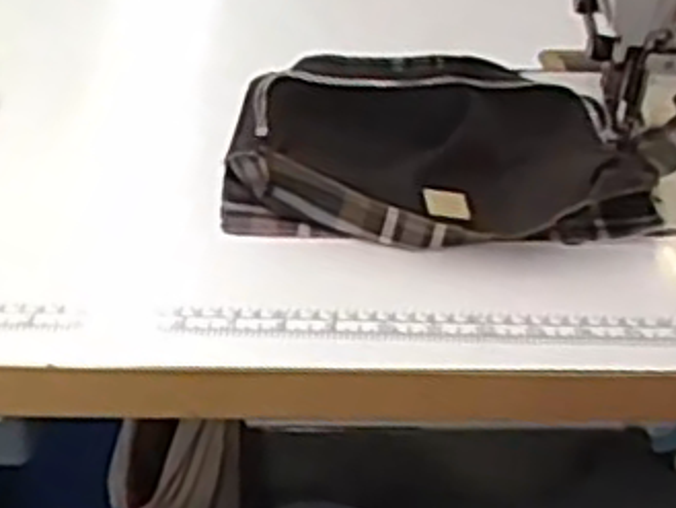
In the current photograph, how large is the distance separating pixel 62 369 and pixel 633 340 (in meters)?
0.282

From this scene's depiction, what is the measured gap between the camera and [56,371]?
54.9cm

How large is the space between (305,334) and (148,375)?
7.9 cm

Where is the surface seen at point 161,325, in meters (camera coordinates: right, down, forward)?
(-0.088, 0.036, 0.573)

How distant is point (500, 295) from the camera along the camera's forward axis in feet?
1.958

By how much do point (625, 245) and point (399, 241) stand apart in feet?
0.415

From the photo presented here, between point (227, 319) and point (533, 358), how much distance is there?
15.3 centimetres

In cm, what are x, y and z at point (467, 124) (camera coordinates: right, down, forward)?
(7.5, -7.5, 66.6)

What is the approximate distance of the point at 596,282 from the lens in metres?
0.606

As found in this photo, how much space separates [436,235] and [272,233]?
0.091 metres

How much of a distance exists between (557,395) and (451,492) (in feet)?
1.786

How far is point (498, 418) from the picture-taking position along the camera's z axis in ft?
1.904

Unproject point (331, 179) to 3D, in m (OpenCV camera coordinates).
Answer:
(-0.003, -0.040, 0.616)

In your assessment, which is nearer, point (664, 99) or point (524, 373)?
point (524, 373)

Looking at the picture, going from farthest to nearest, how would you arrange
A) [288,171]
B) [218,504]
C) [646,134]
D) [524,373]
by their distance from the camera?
[218,504]
[646,134]
[288,171]
[524,373]

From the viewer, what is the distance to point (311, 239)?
0.626 meters

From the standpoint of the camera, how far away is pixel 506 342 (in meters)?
0.572

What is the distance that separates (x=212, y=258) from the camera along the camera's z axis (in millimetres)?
617

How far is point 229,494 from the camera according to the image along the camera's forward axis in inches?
37.83

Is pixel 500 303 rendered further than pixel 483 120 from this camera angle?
No

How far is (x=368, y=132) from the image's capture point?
2.166ft

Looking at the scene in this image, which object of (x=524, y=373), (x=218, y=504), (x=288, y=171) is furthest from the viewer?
(x=218, y=504)

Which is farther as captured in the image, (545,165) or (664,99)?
(664,99)
